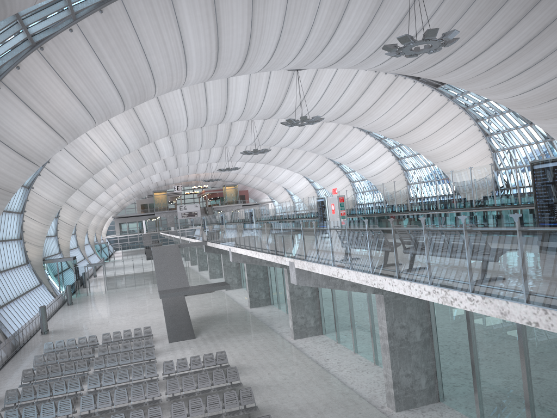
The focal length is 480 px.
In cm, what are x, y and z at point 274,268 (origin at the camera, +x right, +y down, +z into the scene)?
(-28, 402, 3260)

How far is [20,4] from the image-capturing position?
541 inches

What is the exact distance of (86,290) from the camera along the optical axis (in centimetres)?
4909

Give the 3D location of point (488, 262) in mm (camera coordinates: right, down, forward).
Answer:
(2685, 677, 6160)

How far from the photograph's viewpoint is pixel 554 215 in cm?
512

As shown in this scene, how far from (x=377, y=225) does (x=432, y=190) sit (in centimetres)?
965

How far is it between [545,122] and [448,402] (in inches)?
1364

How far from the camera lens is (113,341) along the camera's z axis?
26327 mm

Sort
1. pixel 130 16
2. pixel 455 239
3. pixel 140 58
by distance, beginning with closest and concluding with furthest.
1. pixel 455 239
2. pixel 130 16
3. pixel 140 58

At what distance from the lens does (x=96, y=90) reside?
86.3 ft

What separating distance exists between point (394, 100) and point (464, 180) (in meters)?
36.2

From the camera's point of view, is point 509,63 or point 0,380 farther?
point 509,63

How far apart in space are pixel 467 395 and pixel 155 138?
40630 mm

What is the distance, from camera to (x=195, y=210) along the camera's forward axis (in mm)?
33102

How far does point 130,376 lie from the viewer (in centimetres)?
2085

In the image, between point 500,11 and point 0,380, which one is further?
point 500,11

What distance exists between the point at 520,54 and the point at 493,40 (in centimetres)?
288

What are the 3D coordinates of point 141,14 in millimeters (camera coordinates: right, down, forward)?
(-6787, -9621, 23933)

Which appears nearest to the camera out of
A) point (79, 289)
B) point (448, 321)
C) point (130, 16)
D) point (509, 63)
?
point (448, 321)

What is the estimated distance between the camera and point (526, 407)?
11.6 m

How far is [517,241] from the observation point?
5.67 m

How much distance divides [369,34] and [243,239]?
59.9 ft

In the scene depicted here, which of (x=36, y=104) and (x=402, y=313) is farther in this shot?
(x=36, y=104)
